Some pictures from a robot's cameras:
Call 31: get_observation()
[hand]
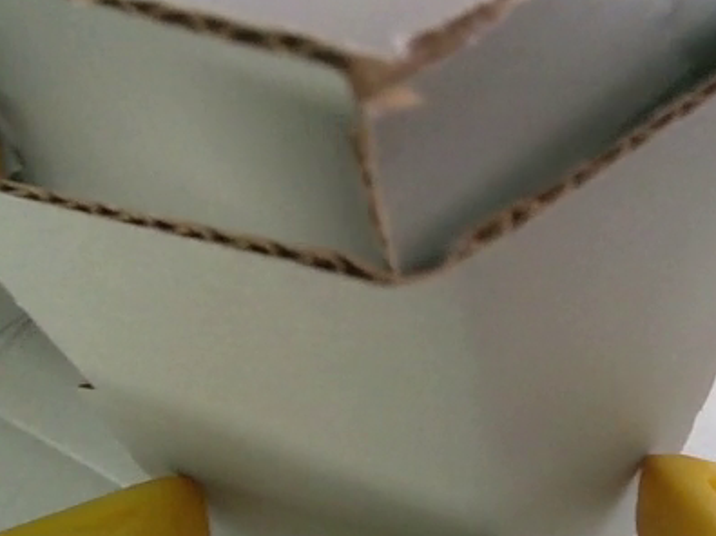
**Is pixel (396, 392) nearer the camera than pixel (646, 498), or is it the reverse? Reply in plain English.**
In the comparison between pixel (396, 392) and pixel (646, 498), the closer to the camera is pixel (396, 392).

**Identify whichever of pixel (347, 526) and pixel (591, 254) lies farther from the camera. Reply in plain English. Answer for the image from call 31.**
Ranking pixel (347, 526) and pixel (591, 254) by depth, the farther comes out as pixel (347, 526).

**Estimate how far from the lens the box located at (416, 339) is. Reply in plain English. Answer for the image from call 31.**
The box located at (416, 339) has a depth from the camera of 5.5 centimetres.

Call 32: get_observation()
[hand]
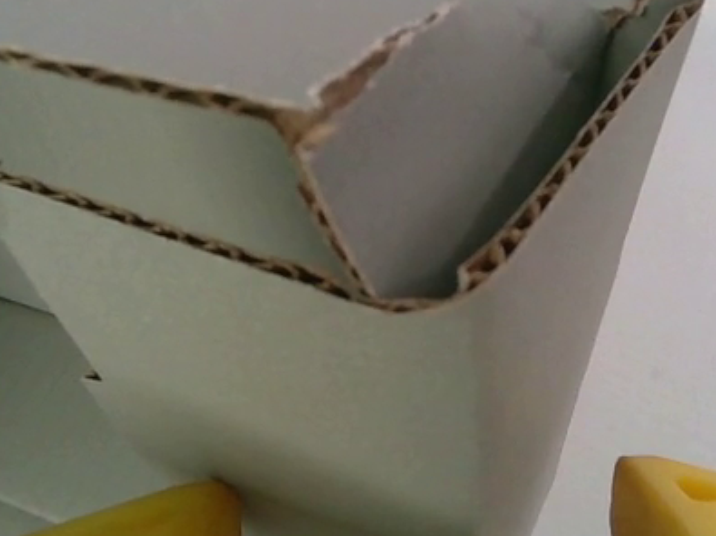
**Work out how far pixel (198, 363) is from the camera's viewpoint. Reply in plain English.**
The distance between the lens and pixel (198, 363) is 7.6 centimetres.

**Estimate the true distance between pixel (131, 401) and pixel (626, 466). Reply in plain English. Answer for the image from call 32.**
A string stretched from pixel (131, 401) to pixel (626, 466) would measure 6.2 centimetres.

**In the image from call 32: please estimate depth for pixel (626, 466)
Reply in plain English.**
Pixel (626, 466) is at a depth of 8.7 centimetres.

